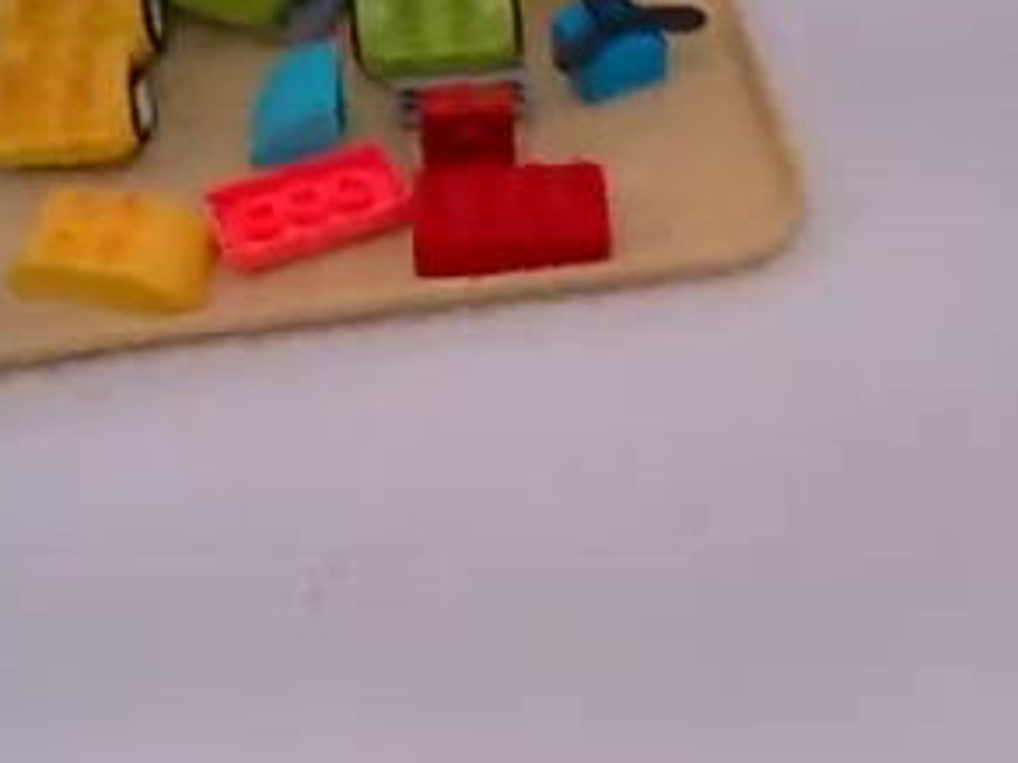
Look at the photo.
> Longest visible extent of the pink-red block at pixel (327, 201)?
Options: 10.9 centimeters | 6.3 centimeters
6.3 centimeters
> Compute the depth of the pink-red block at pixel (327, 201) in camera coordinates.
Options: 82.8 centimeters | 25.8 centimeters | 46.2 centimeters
46.2 centimeters
